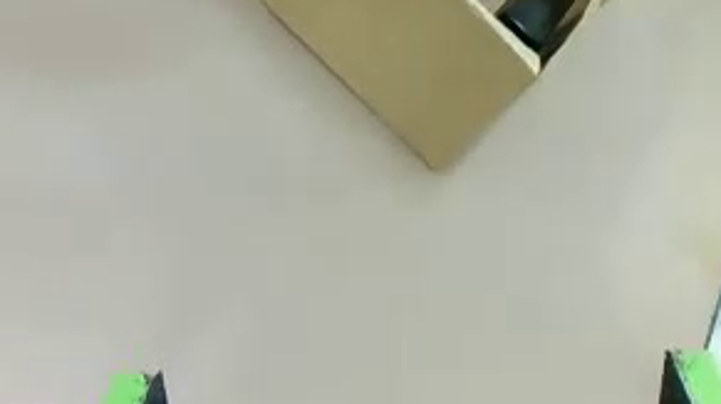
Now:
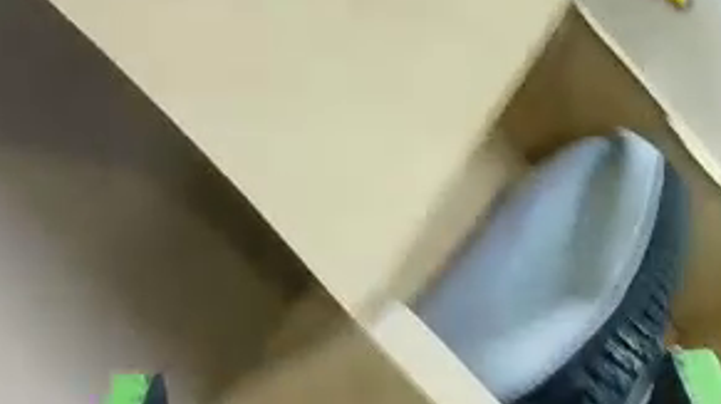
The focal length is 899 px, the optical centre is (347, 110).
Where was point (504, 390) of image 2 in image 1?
out of view
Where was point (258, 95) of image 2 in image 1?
out of view
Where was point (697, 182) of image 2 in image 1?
out of view
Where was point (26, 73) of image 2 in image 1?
out of view
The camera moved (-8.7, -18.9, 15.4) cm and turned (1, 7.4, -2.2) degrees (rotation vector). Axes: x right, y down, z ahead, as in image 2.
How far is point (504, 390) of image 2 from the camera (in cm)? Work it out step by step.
Same point in image 1: out of view, so can't triangulate
Depth ≈ 25.5 cm
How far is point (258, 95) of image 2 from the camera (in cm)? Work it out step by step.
Same point in image 1: out of view, so can't triangulate
Depth ≈ 24.6 cm
